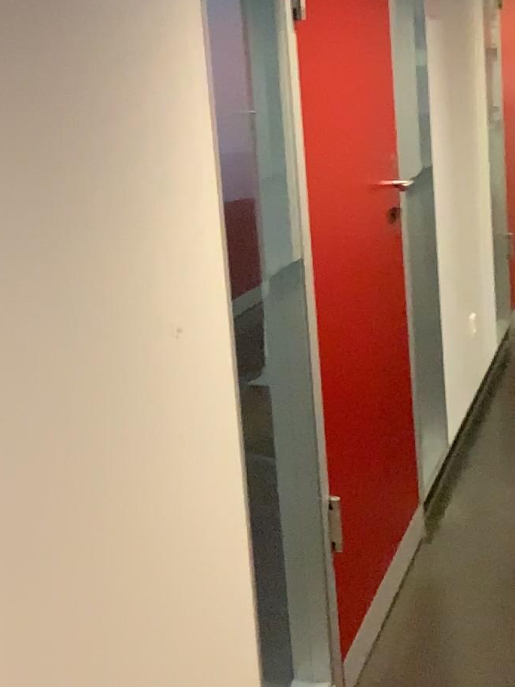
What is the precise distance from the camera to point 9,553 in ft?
4.70

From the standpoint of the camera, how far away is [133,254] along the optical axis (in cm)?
175

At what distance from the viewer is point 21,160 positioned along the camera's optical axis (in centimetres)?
144

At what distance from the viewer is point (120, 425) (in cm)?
171

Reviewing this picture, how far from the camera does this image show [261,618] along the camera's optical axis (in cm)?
253

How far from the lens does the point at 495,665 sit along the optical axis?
9.60 feet

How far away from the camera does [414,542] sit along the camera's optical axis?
359cm

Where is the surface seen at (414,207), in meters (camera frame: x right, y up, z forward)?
(0.46, 0.40, 3.66)

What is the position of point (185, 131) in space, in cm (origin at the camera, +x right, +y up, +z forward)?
(-11, 34, 197)

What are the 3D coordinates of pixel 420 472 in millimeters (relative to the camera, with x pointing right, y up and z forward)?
(490, -385, 3778)

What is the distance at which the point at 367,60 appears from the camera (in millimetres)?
3170

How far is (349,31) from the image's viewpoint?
116 inches
